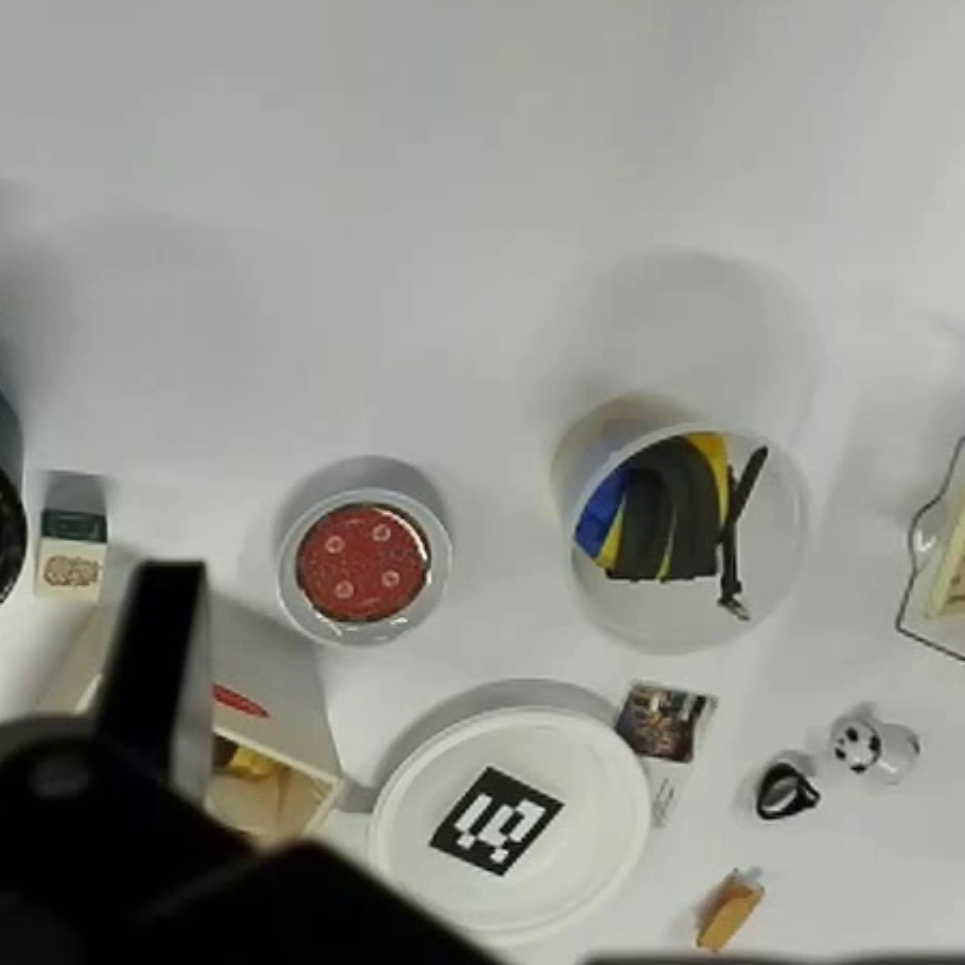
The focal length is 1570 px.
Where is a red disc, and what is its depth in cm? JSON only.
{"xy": [361, 547], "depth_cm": 75.4}
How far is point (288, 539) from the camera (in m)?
0.749
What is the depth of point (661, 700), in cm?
82.6
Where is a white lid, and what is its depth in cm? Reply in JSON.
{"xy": [513, 805], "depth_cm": 83.3}
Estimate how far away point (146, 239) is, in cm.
69.3
